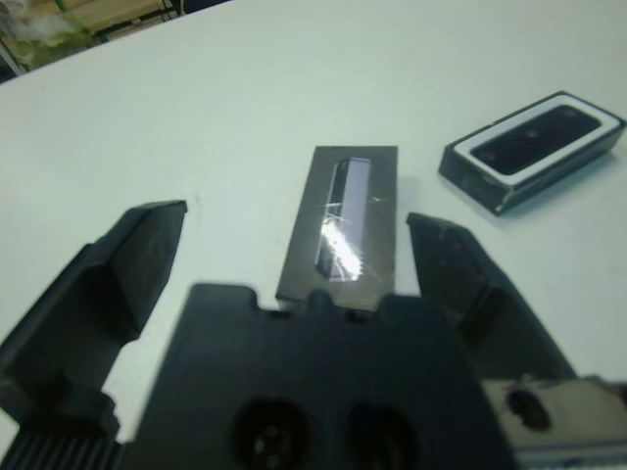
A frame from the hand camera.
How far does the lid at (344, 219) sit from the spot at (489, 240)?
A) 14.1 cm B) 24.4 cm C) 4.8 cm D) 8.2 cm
D
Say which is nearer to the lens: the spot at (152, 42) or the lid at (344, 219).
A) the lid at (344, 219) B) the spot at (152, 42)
A
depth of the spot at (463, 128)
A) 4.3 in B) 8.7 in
B
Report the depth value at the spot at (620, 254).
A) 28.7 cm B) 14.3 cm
B
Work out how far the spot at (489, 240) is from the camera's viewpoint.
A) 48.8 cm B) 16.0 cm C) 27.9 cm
B
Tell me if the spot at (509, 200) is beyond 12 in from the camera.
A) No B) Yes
A
